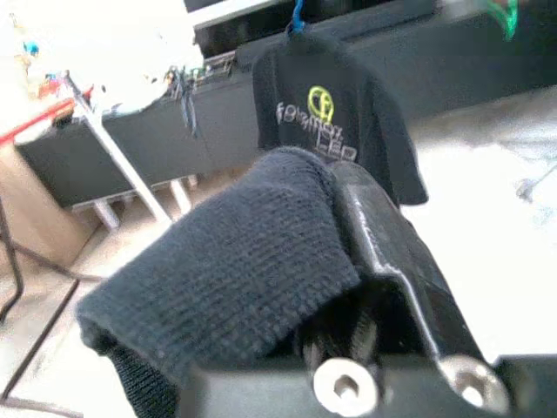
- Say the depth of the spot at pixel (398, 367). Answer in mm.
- 52 millimetres.
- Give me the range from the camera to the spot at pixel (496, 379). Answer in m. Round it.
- 0.05 metres.
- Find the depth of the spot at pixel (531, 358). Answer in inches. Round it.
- 2 inches.
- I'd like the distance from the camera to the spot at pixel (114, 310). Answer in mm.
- 64 millimetres.
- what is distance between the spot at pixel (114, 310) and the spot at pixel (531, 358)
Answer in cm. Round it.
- 7 centimetres.
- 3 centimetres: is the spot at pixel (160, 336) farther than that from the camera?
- Yes.
